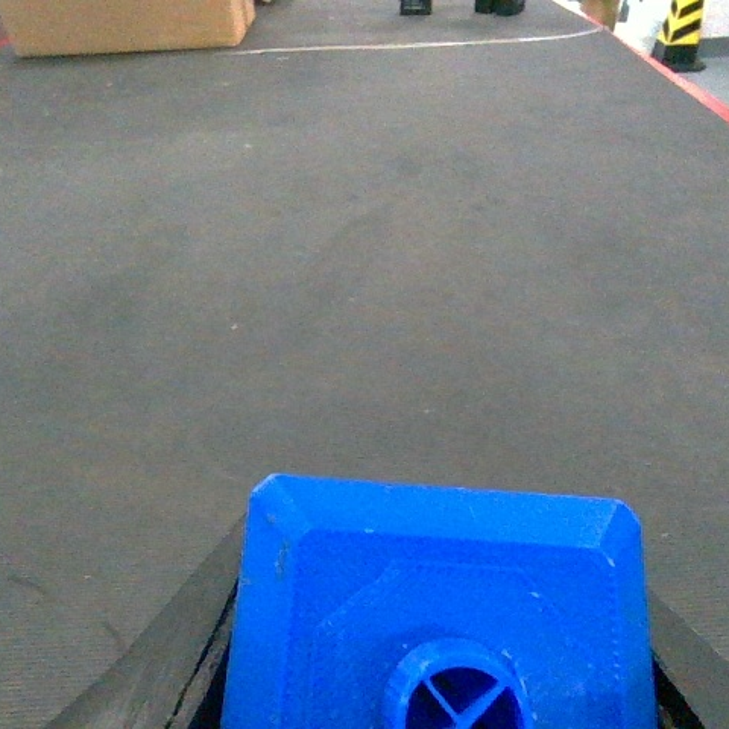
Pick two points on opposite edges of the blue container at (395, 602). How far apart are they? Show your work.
Actual span ≈ 4.6 cm
Endpoints: (237, 602), (644, 602)
Apparent span = 644 - 237 = 407 px
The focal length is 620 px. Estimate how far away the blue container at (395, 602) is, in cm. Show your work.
Distance from the camera = focal length · actual span / apparent span = 620 · 4.6 / 407 = 7.0 cm
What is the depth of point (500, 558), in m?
0.067
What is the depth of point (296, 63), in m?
1.116
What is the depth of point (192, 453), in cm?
40.4
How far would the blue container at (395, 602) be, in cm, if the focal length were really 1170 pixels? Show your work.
Distance from the camera = focal length · actual span / apparent span = 1170 · 4.6 / 407 = 13.2 cm
